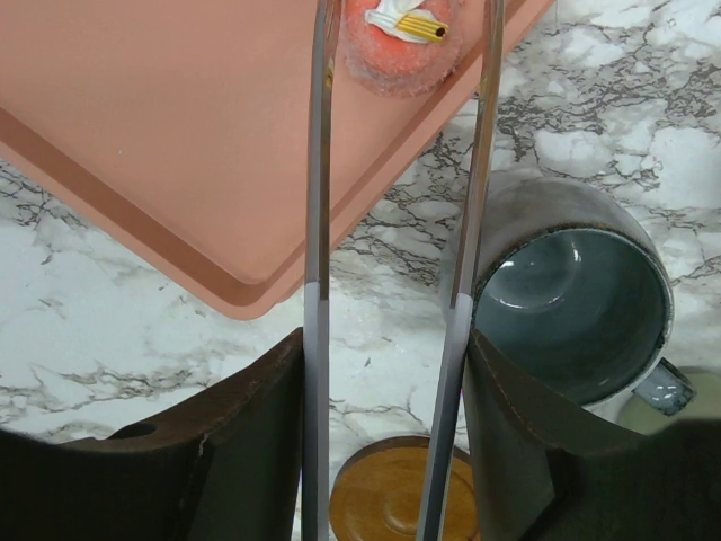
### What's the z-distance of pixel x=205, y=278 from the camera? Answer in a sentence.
The photo places pixel x=205, y=278 at a depth of 25.2 centimeters.

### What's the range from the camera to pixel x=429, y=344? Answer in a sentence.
Pixel x=429, y=344 has a depth from the camera of 28.3 centimeters.

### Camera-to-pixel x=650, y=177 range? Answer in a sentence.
The distance from the camera to pixel x=650, y=177 is 23.7 centimeters.

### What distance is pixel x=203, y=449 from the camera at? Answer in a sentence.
The distance between the lens and pixel x=203, y=449 is 6.8 centimeters.

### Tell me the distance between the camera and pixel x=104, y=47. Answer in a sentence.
Pixel x=104, y=47 sits 24.0 centimeters from the camera.

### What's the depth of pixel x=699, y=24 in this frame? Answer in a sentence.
The camera sees pixel x=699, y=24 at a depth of 21.3 centimeters.

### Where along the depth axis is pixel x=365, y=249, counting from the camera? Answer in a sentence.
Pixel x=365, y=249 lies at roughly 27.0 centimeters from the camera.

